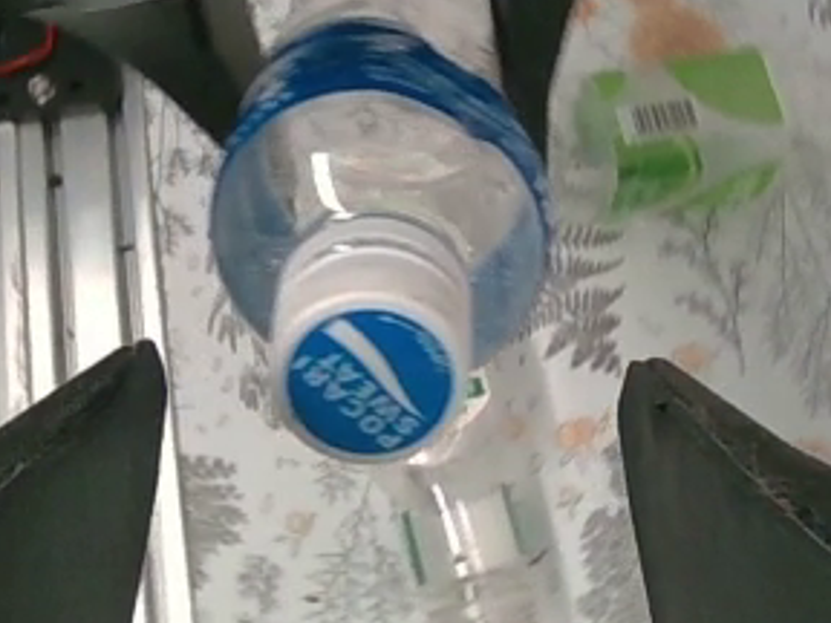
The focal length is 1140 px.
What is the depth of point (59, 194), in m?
0.52
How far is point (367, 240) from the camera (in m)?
0.17
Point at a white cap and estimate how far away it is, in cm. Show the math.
Position in the image: (376, 304)
Endpoints: (362, 459), (380, 218)
Apparent size = sqrt((380 - 362)^2 + (459 - 218)^2) = 242 px
Physical size ≈ 3.7 cm
Depth = focal length * physical size / apparent size = 1140 * 3.7 / 242 = 17.4 cm
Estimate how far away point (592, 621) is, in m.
0.45
